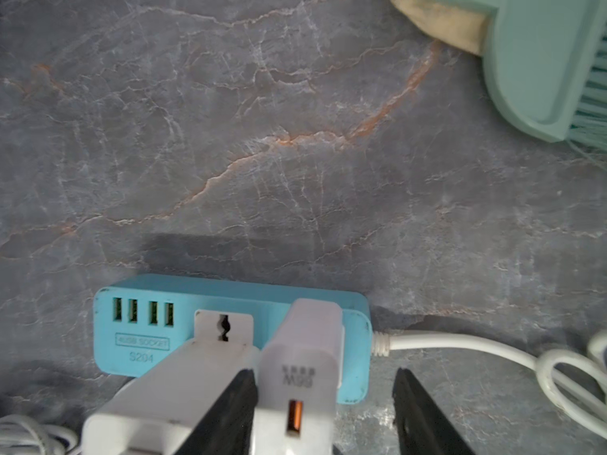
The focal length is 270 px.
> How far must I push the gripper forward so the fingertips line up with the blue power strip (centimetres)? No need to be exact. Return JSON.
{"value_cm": 5}
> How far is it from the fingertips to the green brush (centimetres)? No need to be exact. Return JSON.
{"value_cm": 20}
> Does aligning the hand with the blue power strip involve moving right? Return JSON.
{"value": false}
